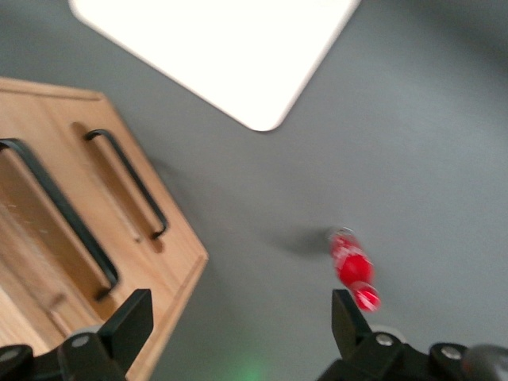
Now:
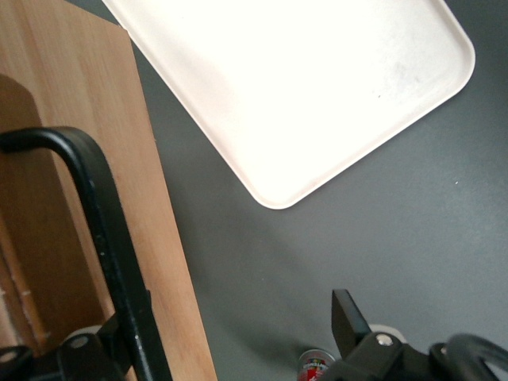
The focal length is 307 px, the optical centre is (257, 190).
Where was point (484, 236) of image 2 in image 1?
[412, 95]
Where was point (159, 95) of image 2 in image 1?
[160, 84]
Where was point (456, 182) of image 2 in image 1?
[380, 65]
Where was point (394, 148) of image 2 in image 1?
[331, 58]
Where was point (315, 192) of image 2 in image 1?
[291, 110]
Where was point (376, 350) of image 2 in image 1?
on the gripper
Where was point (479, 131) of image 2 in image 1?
[379, 26]
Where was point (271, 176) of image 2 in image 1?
[257, 110]
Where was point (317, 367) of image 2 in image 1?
[340, 235]
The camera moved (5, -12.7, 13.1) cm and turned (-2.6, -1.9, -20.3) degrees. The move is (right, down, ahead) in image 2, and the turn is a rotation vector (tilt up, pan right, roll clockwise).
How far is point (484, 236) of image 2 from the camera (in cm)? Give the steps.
Same point in image 1: (412, 95)
Lens distortion: small
Without the rotation = (412, 95) rotated by (2.6, 1.9, 20.3) degrees = (453, 142)
Disparity in y = 142 − 236 = -94 px
Pixels from centre = 142 − 190 = -48 px
Depth = (focal length × move down − pixels from centre × move ahead) / disparity = (307 × (-12.7) − (-48) × 13.1) / (-94) = (-3898.9 − (-628.8)) / (-94) = -3270.1 / (-94) = 34.8 cm
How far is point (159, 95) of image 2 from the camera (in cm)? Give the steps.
Same point in image 1: (160, 84)
Lens distortion: small
Without the rotation = (160, 84) rotated by (2.6, 1.9, 20.3) degrees = (215, 43)
Disparity in x = 215 − 159 = 56 px
Pixels from centre = 215 − 257 = -42 px
Depth = (focal length × move right − pixels from centre × move ahead) / disparity = (307 × 5 − (-42) × 13.1) / 56 = (1535 − (-550.2)) / 56 = 2085.2 / 56 = 37.2 cm
